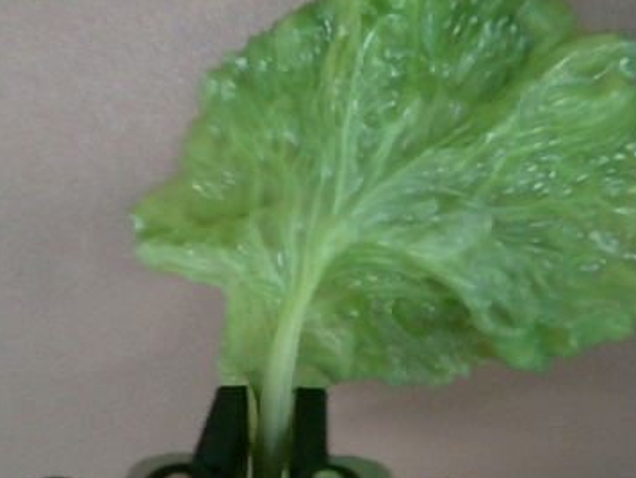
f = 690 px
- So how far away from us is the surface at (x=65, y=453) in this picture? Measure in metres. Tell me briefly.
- The surface at (x=65, y=453) has a depth from the camera of 0.229 m.
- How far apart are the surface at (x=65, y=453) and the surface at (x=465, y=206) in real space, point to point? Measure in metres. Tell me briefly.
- Straight-line distance, the surface at (x=65, y=453) to the surface at (x=465, y=206): 0.156 m.
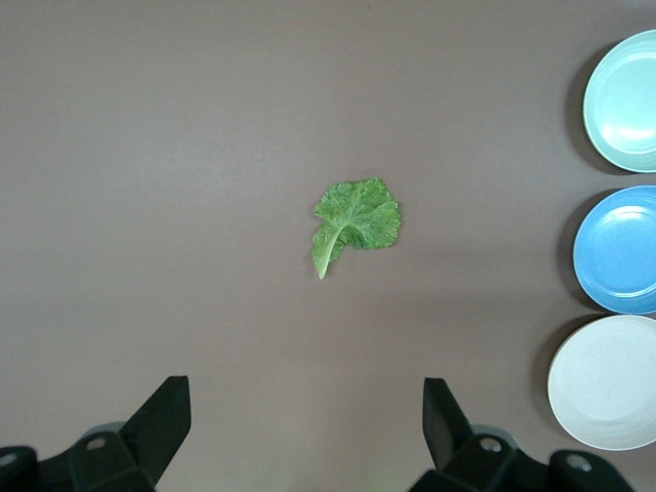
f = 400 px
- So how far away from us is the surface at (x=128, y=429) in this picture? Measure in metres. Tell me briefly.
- The surface at (x=128, y=429) has a depth from the camera of 0.115 m.
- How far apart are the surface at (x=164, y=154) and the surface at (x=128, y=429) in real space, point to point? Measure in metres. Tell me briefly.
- Straight-line distance, the surface at (x=164, y=154) to the surface at (x=128, y=429): 0.582 m.
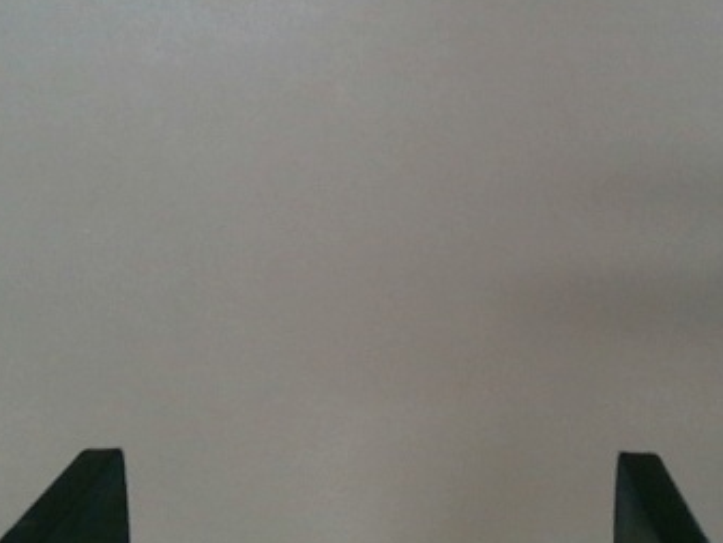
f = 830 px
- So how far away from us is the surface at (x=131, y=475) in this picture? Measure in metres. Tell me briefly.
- The surface at (x=131, y=475) has a depth from the camera of 0.722 m.
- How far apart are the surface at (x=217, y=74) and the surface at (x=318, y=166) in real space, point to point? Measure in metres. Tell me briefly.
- Straight-line distance, the surface at (x=217, y=74) to the surface at (x=318, y=166): 0.104 m.
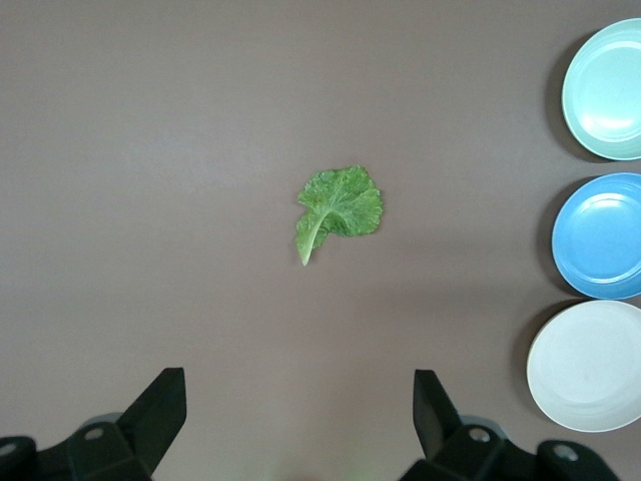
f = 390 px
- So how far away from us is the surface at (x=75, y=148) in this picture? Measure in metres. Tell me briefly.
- The surface at (x=75, y=148) has a depth from the camera of 0.619 m.
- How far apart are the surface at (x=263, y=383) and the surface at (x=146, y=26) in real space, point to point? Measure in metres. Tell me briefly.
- Straight-line distance, the surface at (x=263, y=383) to the surface at (x=146, y=26): 0.603 m.
